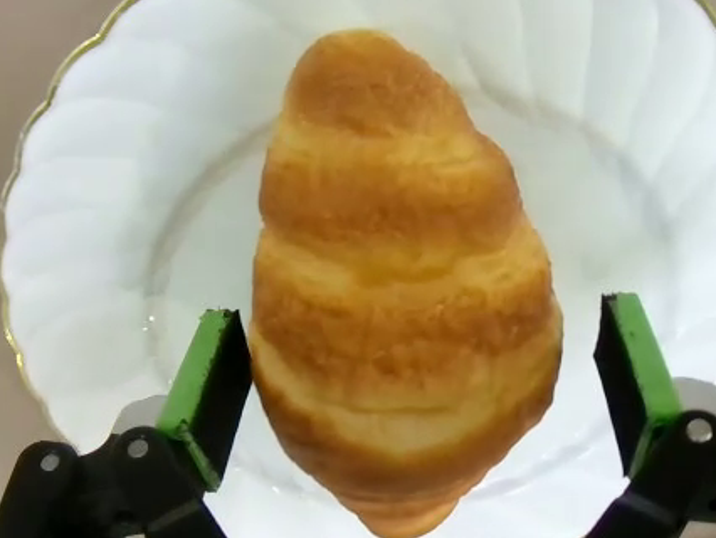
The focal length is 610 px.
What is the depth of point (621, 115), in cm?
12.8
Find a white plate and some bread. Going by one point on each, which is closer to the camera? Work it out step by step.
White plate: at (632, 111), depth ≈ 12.8 cm
Bread: at (405, 330), depth ≈ 10.3 cm
Compare the depths: 10.3 < 12.8
Closer: bread
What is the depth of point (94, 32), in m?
0.12
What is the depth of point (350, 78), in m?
0.10
